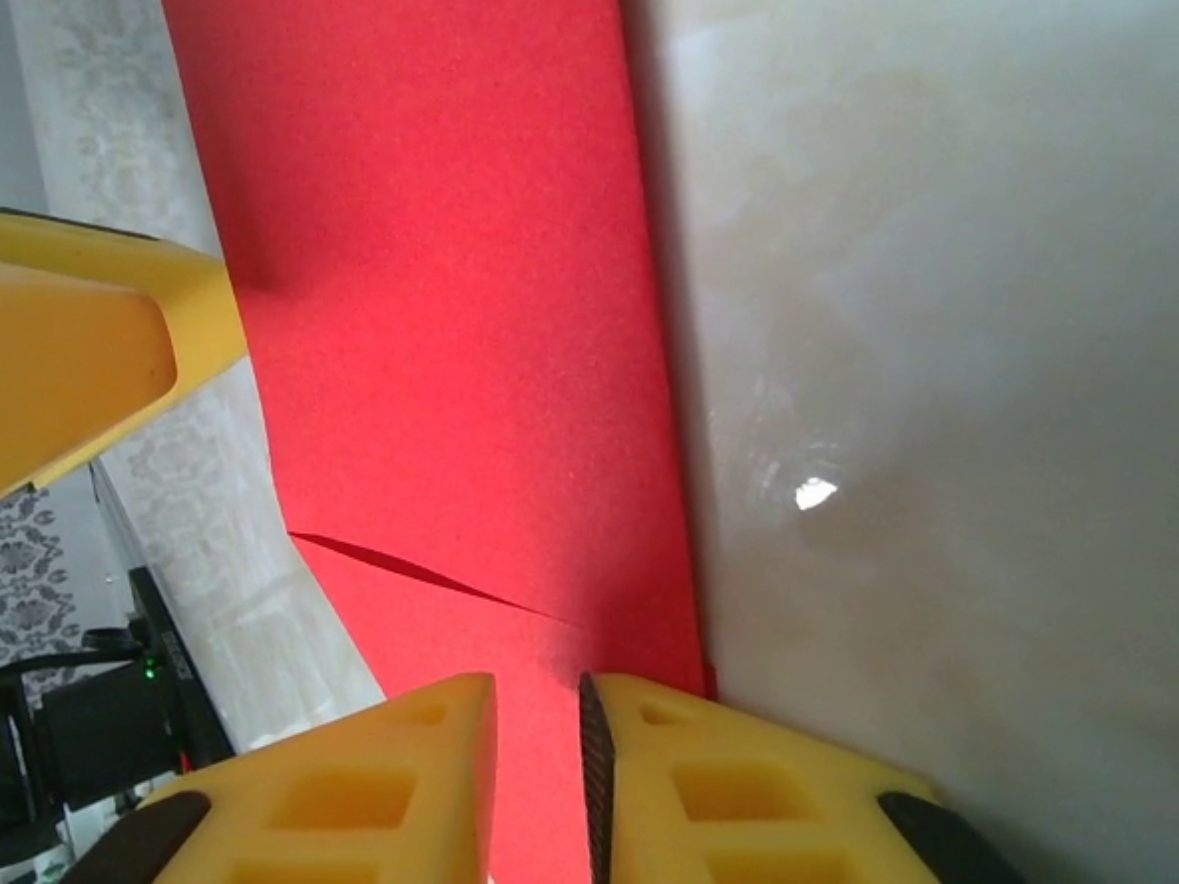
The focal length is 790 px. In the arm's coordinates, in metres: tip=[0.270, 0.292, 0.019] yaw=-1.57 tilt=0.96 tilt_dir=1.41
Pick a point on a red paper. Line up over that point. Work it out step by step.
Red paper: at (411, 92)
Going straight down, the gripper lands at: (605, 682)
Error right in the picture ≈ -0.035 m
Error up in the picture ≈ 0.071 m
Picture right, in the arm's axes = (cos(yaw), sin(yaw)) = (cos(-1.57), sin(-1.57)) = (0.001, -1.000)
Picture up, in the arm's axes = (-sin(yaw), cos(yaw)) = (1.000, 0.001)
Move = error right × picture right + error up × picture up = -0.035 × (0.001, -1.000) + 0.071 × (1.000, 0.001) = (0.071, 0.035) m
New position = tip + move = (0.270, 0.292) + (0.071, 0.035) = (0.341, 0.327) m
Length of the move = √(0.071² + 0.035²) = 0.079 m
Lined up before moving (within 0.02 m)? 0.079 ≥ 0.02, so no
